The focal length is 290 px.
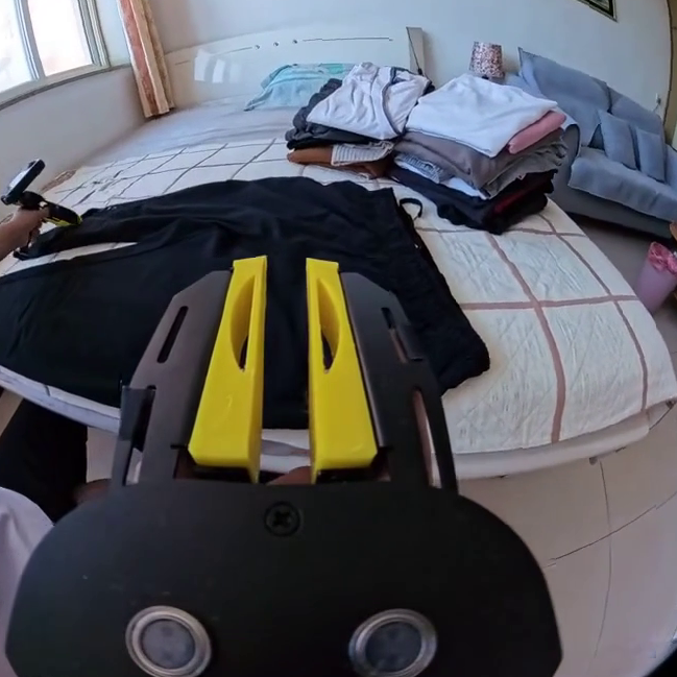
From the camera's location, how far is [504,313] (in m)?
0.339

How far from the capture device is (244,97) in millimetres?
1437

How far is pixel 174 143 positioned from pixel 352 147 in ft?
2.856

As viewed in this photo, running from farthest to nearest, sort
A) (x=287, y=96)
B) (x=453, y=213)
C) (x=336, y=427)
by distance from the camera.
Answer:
(x=287, y=96)
(x=453, y=213)
(x=336, y=427)

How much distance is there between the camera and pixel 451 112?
40.3 centimetres

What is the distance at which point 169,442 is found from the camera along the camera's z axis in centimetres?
5.9

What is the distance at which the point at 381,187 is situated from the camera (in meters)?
0.560

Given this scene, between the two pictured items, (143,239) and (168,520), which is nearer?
(168,520)

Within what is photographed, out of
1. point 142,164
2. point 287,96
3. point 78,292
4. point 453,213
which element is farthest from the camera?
point 287,96

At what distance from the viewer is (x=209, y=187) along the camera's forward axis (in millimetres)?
526

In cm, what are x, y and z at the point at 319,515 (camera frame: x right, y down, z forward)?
(-0.2, 3.3, 5.0)

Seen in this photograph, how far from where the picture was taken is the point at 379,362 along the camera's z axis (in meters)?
0.082

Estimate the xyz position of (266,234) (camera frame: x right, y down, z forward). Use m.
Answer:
(-0.105, -0.154, 0.404)

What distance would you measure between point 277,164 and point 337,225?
0.392 meters

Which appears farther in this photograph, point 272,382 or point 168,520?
point 272,382

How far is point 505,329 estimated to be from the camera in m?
0.325

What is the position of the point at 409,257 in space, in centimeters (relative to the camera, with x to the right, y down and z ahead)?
(9.4, -10.3, 36.8)

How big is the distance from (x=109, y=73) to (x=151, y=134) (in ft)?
2.145

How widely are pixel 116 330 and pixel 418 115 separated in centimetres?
62.7

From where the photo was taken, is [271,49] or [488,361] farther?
[271,49]

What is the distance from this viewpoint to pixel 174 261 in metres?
0.387

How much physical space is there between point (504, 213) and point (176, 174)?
81.8 cm

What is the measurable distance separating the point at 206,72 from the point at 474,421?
242.2 cm
